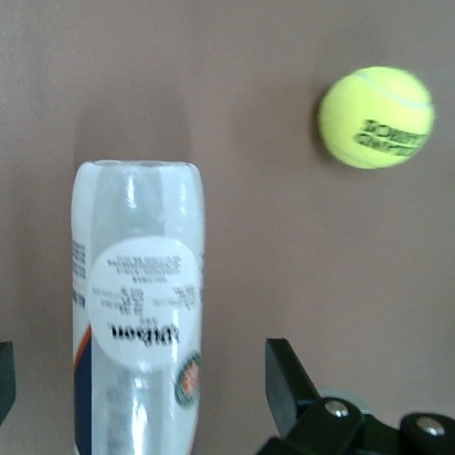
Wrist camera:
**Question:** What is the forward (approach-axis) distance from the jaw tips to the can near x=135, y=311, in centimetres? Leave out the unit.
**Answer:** 5.1

